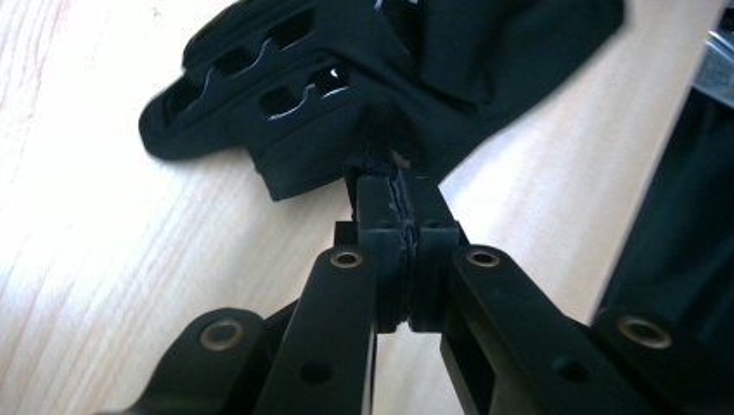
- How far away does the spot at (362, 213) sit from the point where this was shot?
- 9.2cm
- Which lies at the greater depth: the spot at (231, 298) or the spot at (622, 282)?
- the spot at (622, 282)
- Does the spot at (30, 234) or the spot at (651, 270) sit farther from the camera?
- the spot at (651, 270)
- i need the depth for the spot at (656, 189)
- 20.1cm
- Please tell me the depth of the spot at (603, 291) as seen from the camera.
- 17.9cm
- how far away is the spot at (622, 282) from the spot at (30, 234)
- 26.9cm
